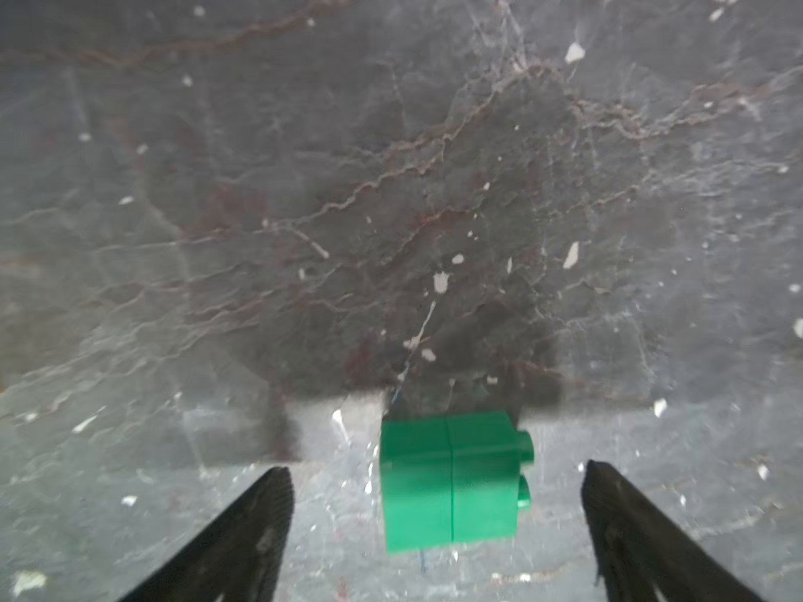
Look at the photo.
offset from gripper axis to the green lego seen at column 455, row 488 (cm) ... 0.4 to the right, then 0.6 up
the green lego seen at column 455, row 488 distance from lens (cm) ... 8.9
